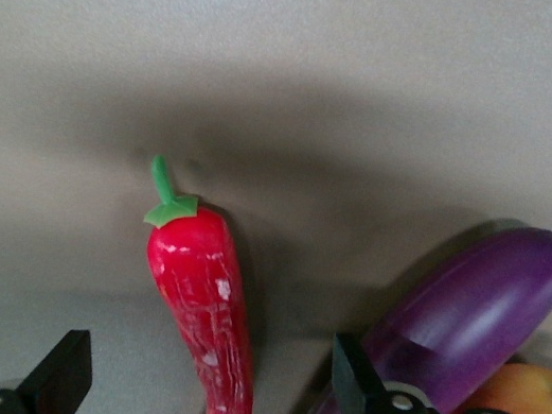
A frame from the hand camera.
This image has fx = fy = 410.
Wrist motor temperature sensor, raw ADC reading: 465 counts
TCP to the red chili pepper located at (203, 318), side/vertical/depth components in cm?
0.3 centimetres left; 1.5 centimetres up; 1.5 centimetres back.
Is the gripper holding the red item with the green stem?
No, the gripper is not holding the red item.
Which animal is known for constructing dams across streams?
The beaver
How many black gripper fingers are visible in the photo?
Two black gripper fingers are visible.
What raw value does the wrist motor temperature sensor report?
The wrist motor temperature sensor reports a raw value of 465 counts.
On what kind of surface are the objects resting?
A plain, greyish-beige surface
